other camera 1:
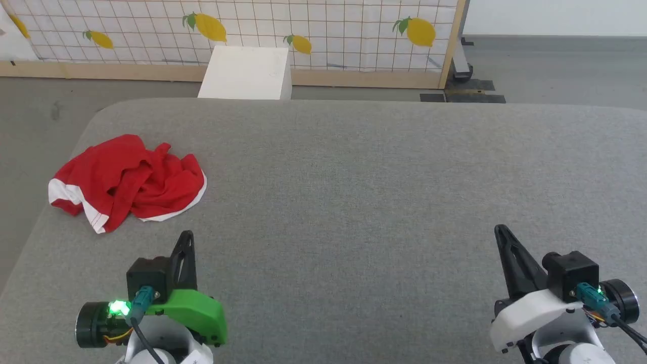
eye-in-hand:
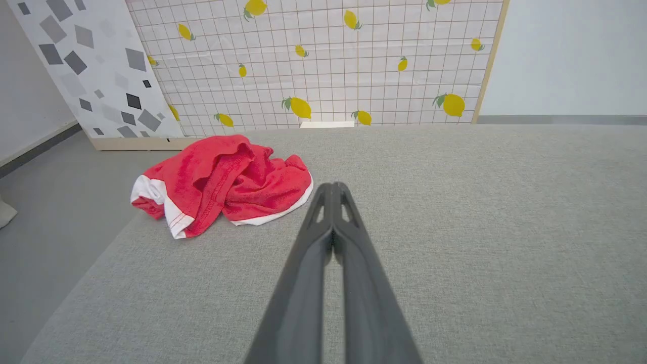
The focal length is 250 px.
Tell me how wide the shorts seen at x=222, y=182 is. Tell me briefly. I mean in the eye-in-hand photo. The shorts seen at x=222, y=182 is roughly 0.111 metres across.
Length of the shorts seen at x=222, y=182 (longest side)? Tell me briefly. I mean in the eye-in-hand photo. Along its longest axis, the shorts seen at x=222, y=182 measures 0.233 metres.
